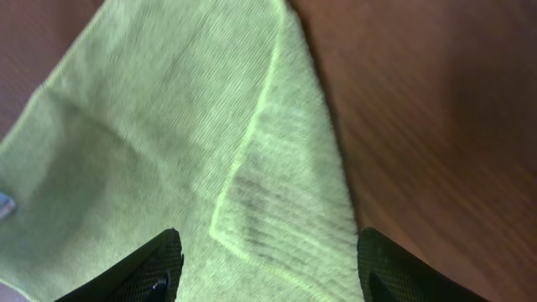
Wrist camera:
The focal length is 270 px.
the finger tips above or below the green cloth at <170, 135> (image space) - Below
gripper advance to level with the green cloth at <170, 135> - 4.6 inches
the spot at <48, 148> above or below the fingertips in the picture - Above
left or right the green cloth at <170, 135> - Left
